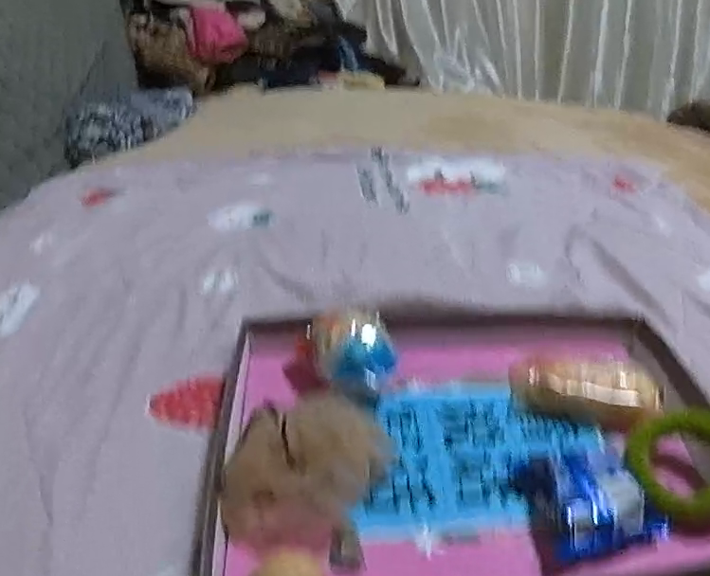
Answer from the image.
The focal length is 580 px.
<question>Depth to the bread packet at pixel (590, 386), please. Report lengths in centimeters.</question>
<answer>34.8</answer>
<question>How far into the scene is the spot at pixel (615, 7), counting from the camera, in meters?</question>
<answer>2.336</answer>
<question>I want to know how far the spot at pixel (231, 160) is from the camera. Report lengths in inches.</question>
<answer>33.5</answer>
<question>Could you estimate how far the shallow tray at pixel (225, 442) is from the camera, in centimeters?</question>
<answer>31.2</answer>
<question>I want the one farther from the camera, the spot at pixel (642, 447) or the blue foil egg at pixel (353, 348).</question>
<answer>blue foil egg at pixel (353, 348)</answer>
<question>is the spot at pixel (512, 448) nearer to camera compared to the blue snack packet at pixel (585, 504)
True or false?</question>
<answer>false</answer>
